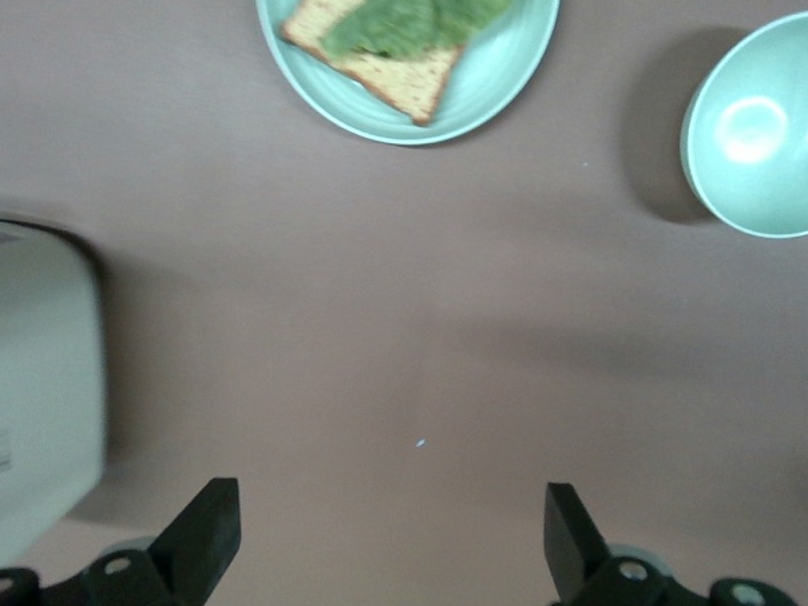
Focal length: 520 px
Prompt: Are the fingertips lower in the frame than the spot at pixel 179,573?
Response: no

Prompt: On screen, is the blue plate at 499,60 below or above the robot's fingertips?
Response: above

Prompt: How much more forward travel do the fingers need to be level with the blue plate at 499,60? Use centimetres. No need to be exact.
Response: about 22 centimetres

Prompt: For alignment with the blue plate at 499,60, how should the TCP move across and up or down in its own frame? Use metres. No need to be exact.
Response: right by 0.06 metres, up by 0.22 metres

